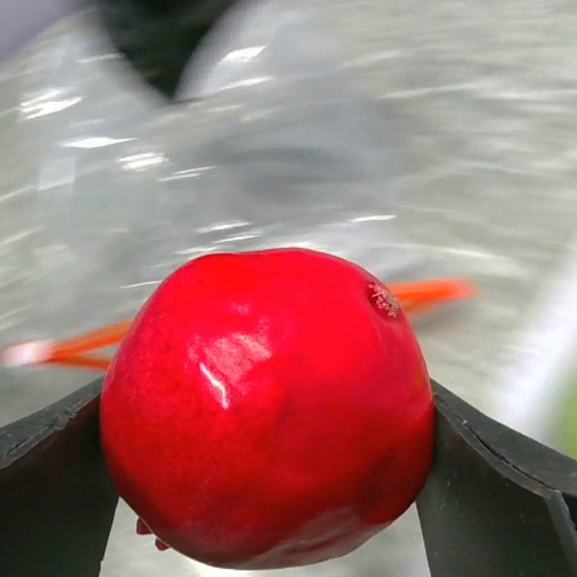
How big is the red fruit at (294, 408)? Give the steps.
Actual span ≈ 7.1 cm
Edge pixels: (101, 408), (433, 408)
Span in the image = 433 - 101 = 332 px
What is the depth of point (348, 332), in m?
0.102
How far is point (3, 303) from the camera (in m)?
0.377
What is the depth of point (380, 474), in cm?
10.6
